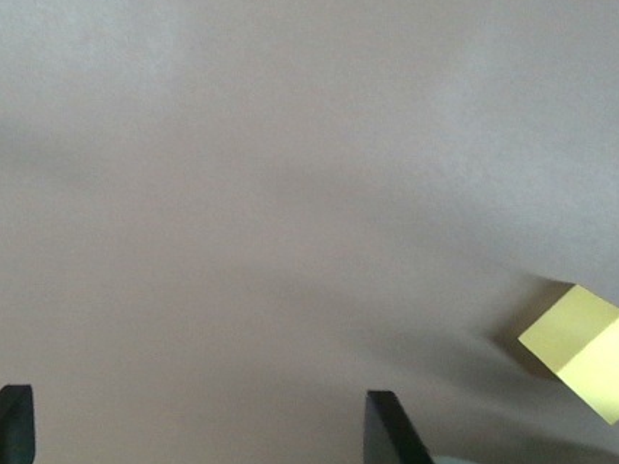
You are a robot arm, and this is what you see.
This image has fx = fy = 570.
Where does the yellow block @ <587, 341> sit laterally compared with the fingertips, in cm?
25.6 cm to the right

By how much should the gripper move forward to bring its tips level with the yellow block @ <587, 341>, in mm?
223 mm

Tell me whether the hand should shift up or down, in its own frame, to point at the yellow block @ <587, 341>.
down

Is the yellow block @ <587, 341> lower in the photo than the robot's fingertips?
no

